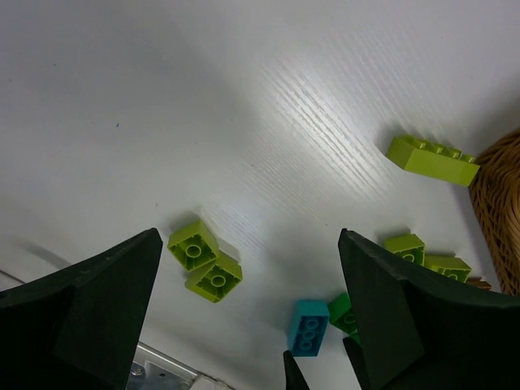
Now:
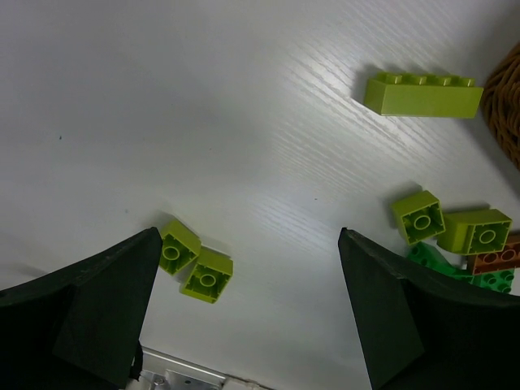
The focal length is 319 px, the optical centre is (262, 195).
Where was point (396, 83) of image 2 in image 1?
[421, 148]
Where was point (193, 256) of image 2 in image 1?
[213, 257]
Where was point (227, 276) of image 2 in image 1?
[237, 280]
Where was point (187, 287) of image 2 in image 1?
[198, 284]
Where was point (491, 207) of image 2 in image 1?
[456, 256]
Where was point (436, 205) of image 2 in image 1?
[422, 248]
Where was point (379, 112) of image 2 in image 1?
[403, 167]
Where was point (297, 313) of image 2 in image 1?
[281, 322]
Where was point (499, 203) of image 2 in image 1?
[462, 254]
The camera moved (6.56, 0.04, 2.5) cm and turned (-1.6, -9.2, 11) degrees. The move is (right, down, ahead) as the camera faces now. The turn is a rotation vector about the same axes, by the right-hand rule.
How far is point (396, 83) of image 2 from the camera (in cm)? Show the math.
In image 1: (421, 148)
Lens distortion: small
Without the rotation = (421, 148) rotated by (1.6, 9.2, -11) degrees = (477, 96)
Parallax in x = 477 − 396 = 81 px
Pixels from centre = 477 − 262 = 215 px
Depth = (focal length × move right − pixels from centre × move ahead) ÷ parallax = (319 × 6.56 − 215 × 2.5) ÷ 81 = (2092.64 − 537.5) ÷ 81 = 1555.14 ÷ 81 = 19.2 cm
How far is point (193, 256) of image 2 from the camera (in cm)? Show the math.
In image 1: (213, 257)
Lens distortion: small
Without the rotation = (213, 257) rotated by (1.6, 9.2, -11) degrees = (276, 251)
Parallax in x = 276 − 193 = 83 px
Pixels from centre = 276 − 262 = 14 px
Depth = (focal length × move right − pixels from centre × move ahead) ÷ parallax = (319 × 6.56 − 14 × 2.5) ÷ 83 = (2092.64 − 35) ÷ 83 = 2057.64 ÷ 83 = 24.8 cm
